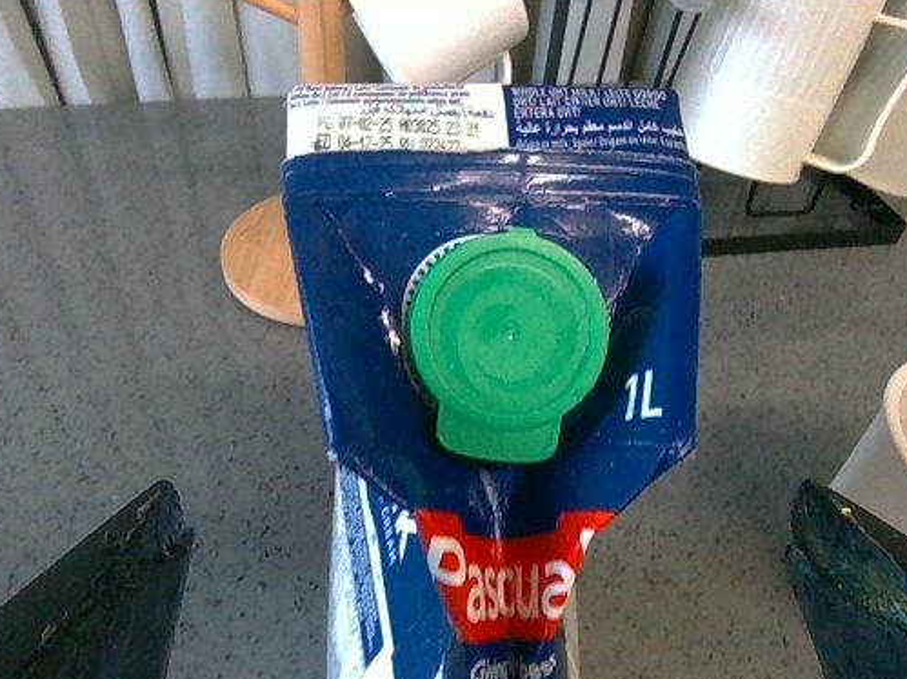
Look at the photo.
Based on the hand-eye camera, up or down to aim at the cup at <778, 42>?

up

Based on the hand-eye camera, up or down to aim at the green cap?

up

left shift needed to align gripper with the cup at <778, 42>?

nope

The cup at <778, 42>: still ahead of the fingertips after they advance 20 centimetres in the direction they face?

yep

